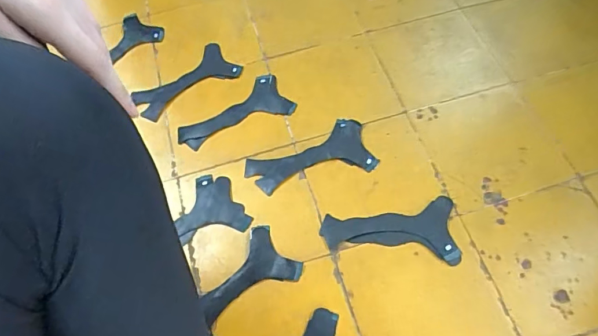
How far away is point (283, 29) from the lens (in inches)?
31.84

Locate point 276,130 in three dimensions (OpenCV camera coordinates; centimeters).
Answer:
(-3.7, -6.3, 72.5)

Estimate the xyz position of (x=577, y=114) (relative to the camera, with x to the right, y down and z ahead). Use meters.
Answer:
(0.447, -0.085, 0.706)

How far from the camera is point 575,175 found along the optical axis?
0.653 metres

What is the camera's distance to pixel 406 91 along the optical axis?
743mm

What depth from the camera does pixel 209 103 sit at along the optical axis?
76.2cm

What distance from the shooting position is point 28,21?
9.71 inches

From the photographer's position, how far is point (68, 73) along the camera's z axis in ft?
0.759

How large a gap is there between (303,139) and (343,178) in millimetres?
93

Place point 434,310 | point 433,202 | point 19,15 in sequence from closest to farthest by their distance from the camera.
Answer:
1. point 19,15
2. point 434,310
3. point 433,202

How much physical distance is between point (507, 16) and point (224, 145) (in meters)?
0.559

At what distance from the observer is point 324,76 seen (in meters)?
0.764

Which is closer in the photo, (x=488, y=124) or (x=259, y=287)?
(x=259, y=287)

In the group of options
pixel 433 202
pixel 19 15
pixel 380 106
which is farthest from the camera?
pixel 380 106

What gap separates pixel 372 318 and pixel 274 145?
0.989 feet

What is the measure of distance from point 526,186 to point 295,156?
1.146 feet

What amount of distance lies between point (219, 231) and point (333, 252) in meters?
0.174

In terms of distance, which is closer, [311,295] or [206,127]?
[311,295]

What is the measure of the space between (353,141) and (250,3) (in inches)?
13.74

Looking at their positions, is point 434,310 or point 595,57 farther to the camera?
point 595,57

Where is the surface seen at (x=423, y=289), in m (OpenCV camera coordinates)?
(0.170, 0.166, 0.599)

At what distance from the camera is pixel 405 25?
797 mm

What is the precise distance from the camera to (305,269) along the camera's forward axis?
62.2cm
